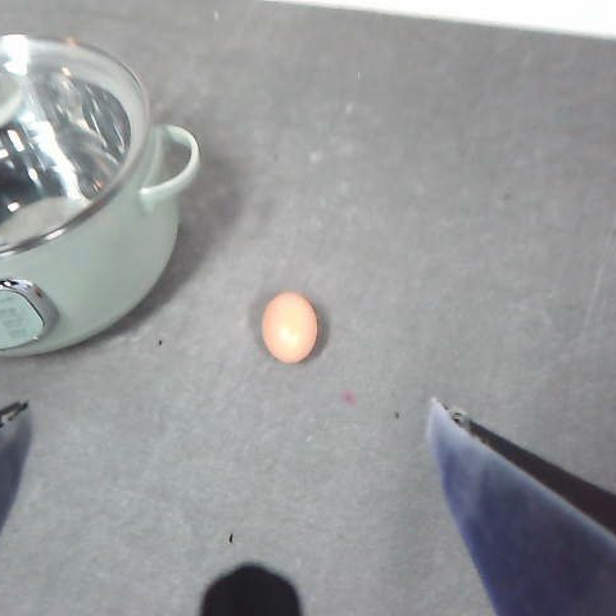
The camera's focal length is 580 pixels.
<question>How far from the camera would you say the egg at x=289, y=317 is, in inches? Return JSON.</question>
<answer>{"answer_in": 17.1}</answer>
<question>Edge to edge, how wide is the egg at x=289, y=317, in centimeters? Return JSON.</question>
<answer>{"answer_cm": 4.2}</answer>
